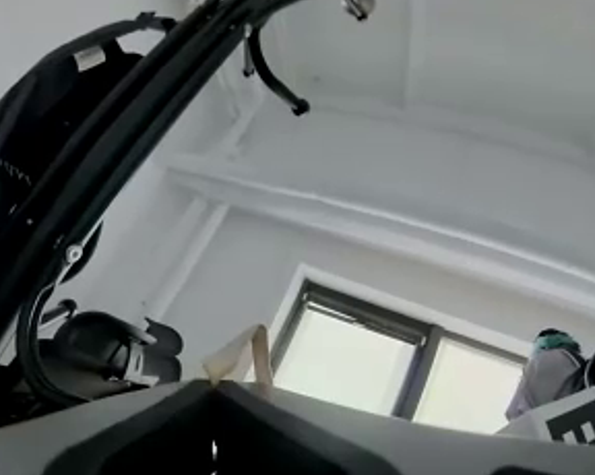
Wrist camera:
> Need depth of the surface at (160, 211) from the camera. (in metres)
2.1 m
> Estimate how far from the lens the surface at (414, 203) is. (in metres)
1.6 m
> I need to know which is nearer the camera, the surface at (137, 356) or the surface at (323, 13).
the surface at (137, 356)
